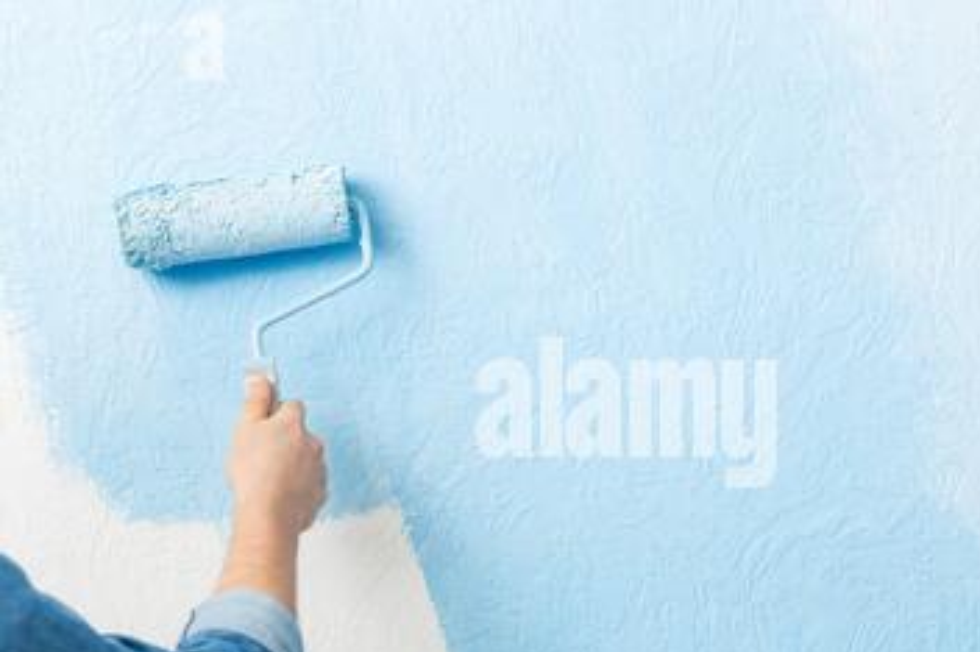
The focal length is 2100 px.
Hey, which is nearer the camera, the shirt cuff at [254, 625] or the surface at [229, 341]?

shirt cuff at [254, 625]

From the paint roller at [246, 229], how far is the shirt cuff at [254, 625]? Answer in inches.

18

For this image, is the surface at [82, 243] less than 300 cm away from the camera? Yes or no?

Yes.

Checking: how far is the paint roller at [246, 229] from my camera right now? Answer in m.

2.09

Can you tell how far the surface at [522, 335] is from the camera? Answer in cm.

216

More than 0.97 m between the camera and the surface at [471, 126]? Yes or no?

Yes.

